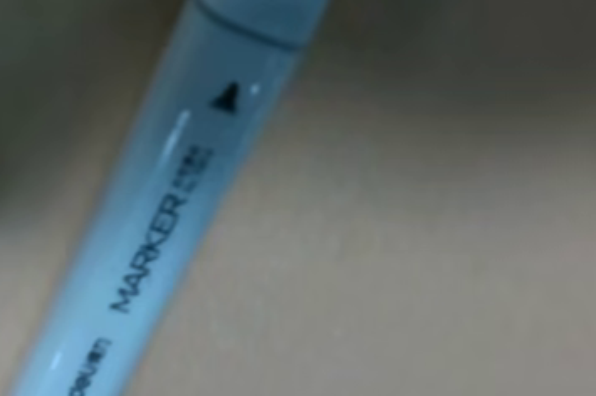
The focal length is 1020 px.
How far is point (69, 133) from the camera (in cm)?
14.8
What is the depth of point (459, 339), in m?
0.171
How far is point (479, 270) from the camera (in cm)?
16.5
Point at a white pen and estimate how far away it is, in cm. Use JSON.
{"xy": [252, 10], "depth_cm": 12.9}
